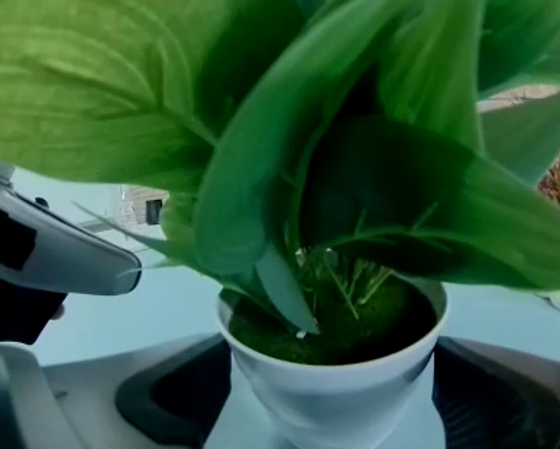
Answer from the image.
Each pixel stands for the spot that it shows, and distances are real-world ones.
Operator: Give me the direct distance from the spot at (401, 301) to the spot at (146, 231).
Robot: around 116.3 centimeters
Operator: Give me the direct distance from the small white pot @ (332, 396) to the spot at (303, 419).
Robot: around 2.5 centimeters
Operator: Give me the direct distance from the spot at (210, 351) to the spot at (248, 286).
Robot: around 2.8 centimeters
